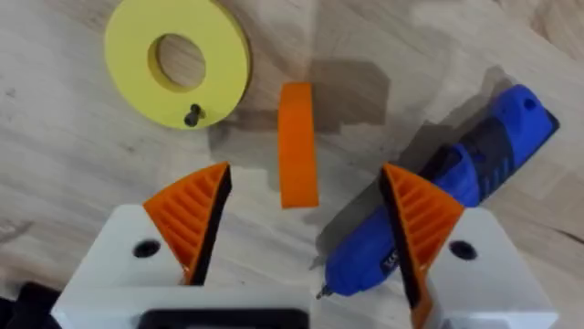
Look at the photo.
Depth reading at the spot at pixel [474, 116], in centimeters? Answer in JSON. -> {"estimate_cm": 25}
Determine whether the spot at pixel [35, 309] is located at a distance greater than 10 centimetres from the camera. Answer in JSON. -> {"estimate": true}
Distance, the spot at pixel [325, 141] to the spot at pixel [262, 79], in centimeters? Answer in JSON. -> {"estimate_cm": 7}
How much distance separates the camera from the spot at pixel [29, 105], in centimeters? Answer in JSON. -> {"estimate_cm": 24}
